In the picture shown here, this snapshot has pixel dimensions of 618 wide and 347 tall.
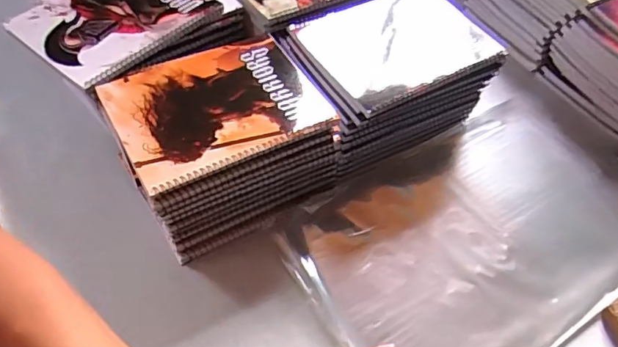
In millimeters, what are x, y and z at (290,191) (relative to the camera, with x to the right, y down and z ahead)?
(-21, 19, 543)

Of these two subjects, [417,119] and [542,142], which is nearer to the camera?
[417,119]

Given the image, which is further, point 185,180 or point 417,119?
point 417,119

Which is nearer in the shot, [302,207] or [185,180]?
[185,180]

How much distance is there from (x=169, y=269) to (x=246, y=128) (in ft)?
0.781

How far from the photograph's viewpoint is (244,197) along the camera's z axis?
1.659 ft

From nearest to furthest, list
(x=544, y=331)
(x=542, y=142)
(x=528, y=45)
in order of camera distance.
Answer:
(x=544, y=331), (x=542, y=142), (x=528, y=45)

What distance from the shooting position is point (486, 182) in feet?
2.000

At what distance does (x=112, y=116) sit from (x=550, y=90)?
0.584m

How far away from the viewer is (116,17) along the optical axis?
558 mm

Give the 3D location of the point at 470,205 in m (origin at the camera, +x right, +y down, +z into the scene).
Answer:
(0.180, 0.037, 0.593)

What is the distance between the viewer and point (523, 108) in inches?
27.02

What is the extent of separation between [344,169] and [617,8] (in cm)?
38.2

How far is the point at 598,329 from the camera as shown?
51.9cm

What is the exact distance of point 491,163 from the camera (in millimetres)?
626

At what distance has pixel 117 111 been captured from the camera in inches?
18.78

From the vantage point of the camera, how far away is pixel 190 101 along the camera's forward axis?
498 mm

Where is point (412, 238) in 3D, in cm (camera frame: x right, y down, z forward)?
(11.2, 7.2, 56.8)

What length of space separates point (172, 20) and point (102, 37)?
0.078 meters

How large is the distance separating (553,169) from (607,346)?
0.214 metres

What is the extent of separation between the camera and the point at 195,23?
570 millimetres

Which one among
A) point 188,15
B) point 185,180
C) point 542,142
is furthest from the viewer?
point 542,142

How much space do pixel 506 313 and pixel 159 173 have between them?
36.5 cm
